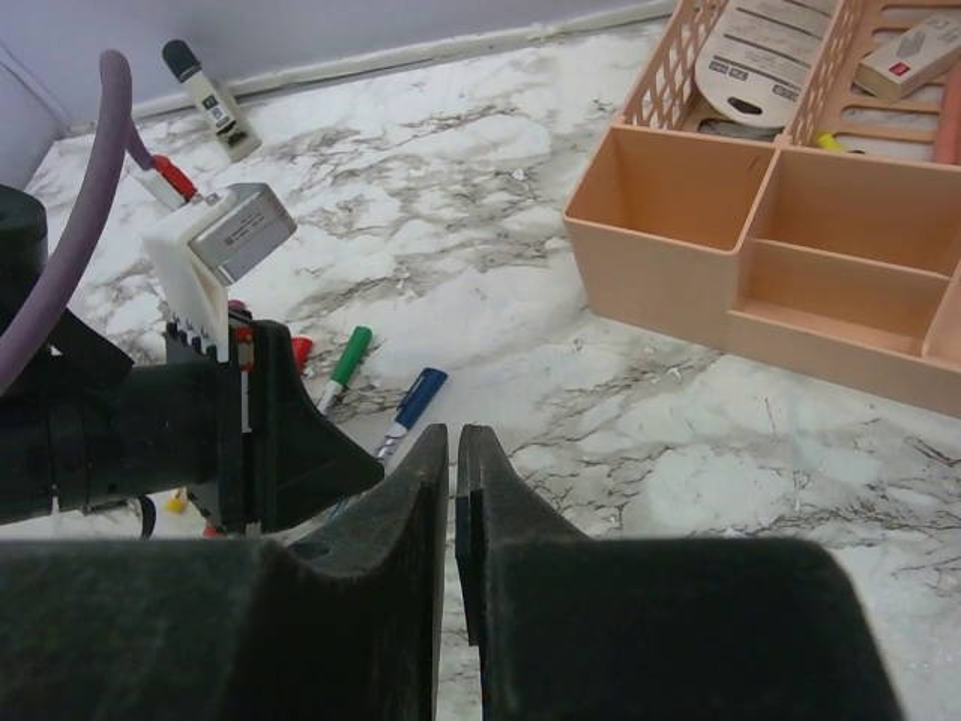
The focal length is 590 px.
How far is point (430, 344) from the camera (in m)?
0.383
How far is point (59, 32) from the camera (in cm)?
60.5
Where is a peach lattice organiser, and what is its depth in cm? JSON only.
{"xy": [786, 254], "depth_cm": 27.3}
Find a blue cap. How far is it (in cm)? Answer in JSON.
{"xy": [431, 379], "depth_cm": 36.1}
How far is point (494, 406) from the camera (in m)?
0.348
